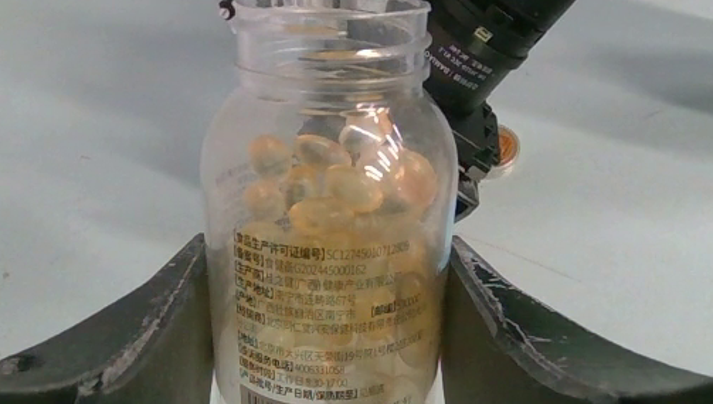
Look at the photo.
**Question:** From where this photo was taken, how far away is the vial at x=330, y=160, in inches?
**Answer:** 4.0 in

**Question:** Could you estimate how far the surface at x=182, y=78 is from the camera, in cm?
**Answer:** 50.9 cm

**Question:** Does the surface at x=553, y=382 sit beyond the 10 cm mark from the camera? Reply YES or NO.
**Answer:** NO

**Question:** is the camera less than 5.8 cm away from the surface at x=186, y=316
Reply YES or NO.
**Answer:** NO

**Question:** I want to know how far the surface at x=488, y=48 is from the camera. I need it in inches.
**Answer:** 10.4 in

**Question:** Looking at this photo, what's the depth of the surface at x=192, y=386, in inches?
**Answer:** 4.1 in

